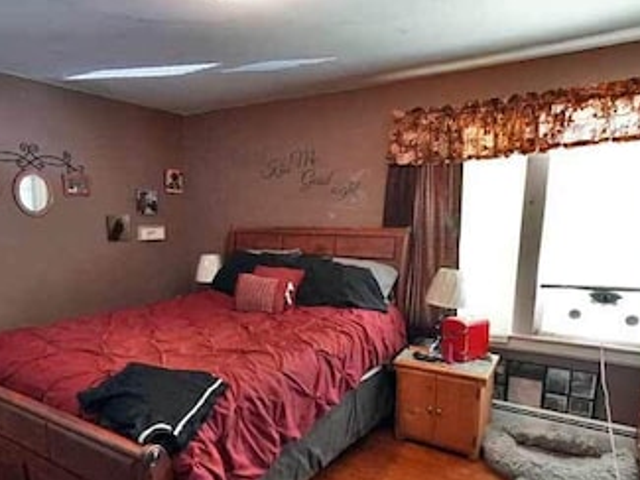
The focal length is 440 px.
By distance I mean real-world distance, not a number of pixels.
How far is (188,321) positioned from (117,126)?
1.83 m

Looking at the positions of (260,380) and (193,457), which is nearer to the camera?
(193,457)

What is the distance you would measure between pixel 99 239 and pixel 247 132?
1.47 meters

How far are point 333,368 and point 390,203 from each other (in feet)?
4.56

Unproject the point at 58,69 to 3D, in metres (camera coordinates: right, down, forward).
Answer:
(-1.64, -1.04, 2.77)

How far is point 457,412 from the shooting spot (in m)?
2.50

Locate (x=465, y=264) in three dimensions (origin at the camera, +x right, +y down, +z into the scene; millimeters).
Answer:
(932, 187, 3001)

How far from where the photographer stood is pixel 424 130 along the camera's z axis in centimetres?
300

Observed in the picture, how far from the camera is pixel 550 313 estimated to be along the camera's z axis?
285 centimetres

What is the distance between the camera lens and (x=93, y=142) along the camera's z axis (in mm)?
3293

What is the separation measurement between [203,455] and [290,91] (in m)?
2.78

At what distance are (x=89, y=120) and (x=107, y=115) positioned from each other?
6.7 inches

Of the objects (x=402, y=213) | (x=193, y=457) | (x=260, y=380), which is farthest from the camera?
(x=402, y=213)

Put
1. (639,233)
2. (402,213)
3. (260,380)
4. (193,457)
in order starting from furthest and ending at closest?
(402,213) → (639,233) → (260,380) → (193,457)

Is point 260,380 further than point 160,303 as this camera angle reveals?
No

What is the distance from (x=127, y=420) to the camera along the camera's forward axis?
4.18ft

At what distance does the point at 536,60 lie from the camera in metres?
2.76

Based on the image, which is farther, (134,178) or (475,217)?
(134,178)

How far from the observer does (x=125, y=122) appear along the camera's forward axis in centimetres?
355

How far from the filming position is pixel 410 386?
263 centimetres

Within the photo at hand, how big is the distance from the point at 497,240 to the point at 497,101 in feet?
2.71

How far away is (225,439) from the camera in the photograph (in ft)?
4.60

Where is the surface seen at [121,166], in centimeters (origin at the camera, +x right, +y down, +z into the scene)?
(-161, -57, 350)
